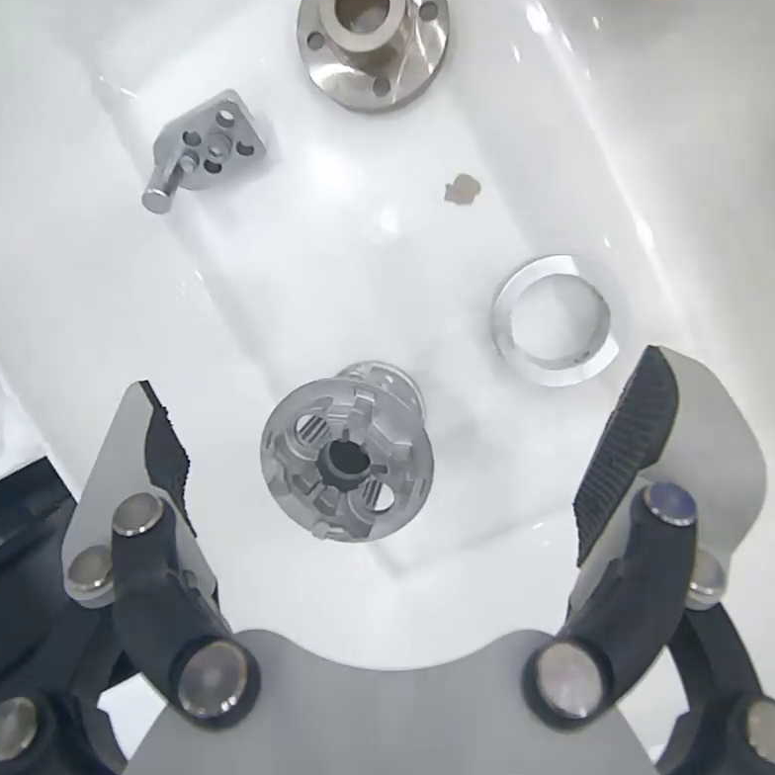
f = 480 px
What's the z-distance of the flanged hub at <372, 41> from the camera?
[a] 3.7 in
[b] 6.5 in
[b]
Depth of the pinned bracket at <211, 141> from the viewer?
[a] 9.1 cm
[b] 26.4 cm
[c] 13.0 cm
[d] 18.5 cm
[d]
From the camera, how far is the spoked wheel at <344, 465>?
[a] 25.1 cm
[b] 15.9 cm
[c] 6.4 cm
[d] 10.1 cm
[b]
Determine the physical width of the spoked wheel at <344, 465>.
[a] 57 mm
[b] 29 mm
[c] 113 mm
[a]
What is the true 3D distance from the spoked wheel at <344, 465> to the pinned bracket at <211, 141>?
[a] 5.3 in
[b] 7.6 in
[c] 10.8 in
[a]
